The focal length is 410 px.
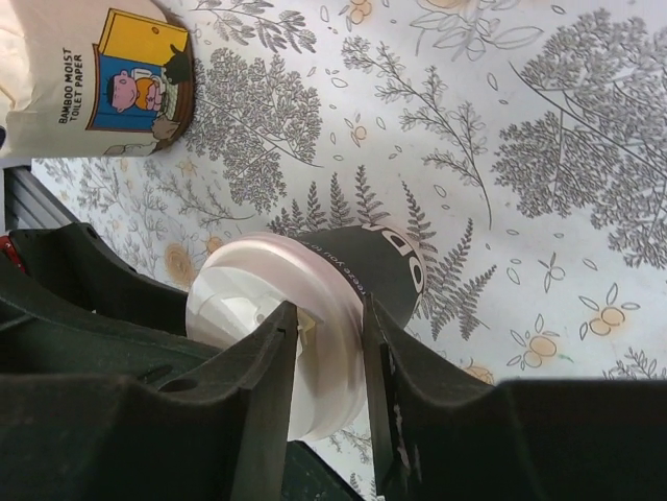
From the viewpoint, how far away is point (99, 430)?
3.1 cm

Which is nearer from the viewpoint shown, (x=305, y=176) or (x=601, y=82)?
(x=601, y=82)

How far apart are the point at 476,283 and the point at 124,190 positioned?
0.328 m

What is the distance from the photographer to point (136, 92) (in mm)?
260

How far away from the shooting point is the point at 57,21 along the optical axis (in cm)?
21.7

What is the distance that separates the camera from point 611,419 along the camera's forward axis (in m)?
0.032

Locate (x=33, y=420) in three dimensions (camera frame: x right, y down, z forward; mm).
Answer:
(-24, 13, 32)

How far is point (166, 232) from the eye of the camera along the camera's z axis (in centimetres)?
36.7

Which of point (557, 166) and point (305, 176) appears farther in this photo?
point (305, 176)

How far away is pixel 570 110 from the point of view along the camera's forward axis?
18.4 centimetres

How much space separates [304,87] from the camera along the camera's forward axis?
254mm

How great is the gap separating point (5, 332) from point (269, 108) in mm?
195

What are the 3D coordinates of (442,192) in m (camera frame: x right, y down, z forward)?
(0.060, -0.034, 0.225)

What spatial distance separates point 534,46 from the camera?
18.5 centimetres

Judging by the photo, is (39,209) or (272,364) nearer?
(272,364)

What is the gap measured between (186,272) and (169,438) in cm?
34.5

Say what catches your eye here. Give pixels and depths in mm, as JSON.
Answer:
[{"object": "toilet-paper pack", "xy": [94, 84], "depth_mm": 237}, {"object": "white lid", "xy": [250, 313], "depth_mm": 159}]

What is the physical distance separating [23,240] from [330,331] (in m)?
0.156
